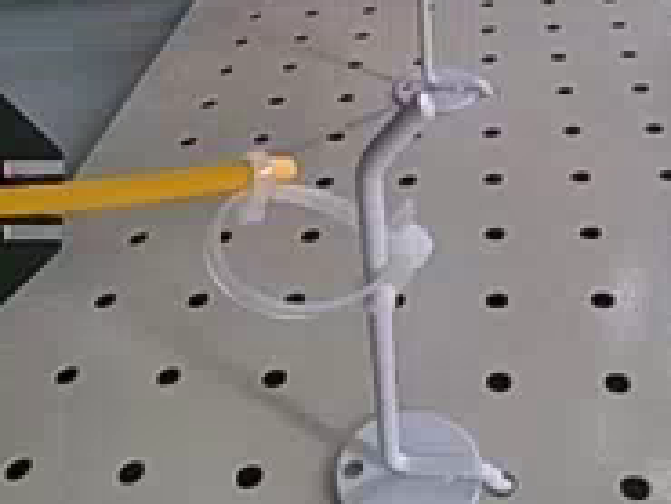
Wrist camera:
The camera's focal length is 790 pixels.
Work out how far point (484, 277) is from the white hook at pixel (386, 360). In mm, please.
~84 millimetres
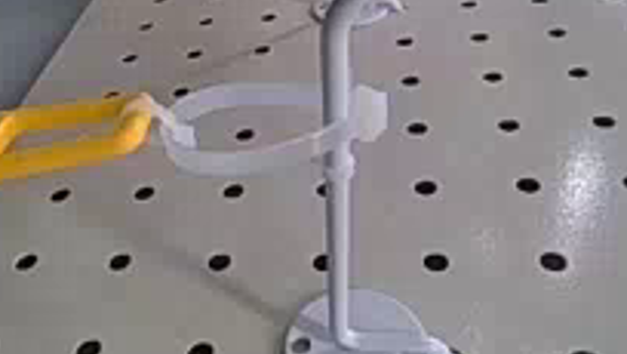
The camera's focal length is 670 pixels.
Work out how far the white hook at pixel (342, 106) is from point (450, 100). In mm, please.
~134 millimetres
